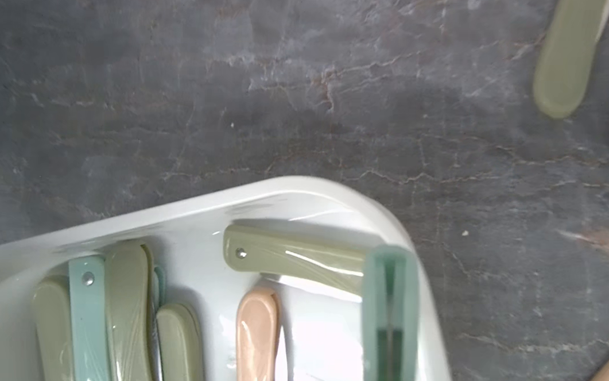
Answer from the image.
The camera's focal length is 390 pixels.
- How far back from the lens is pixel (194, 182)?
- 0.239 meters
- Quick one: depth of pixel (469, 257)?
- 0.181 meters
- Estimate depth: pixel (232, 284).
- 0.223 meters
- How far do you reckon pixel (229, 249) is from pixel (586, 143)?
- 0.176 meters
